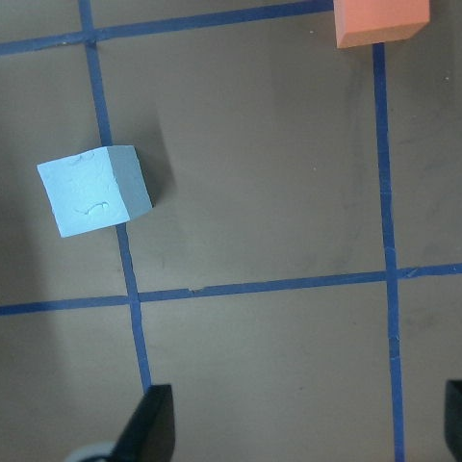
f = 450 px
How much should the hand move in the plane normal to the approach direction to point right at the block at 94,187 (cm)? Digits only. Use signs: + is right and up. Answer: [-15.1, 7.0]
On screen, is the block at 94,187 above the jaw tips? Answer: yes
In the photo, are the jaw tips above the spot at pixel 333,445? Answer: yes
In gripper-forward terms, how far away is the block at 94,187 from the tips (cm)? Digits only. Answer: 19.6
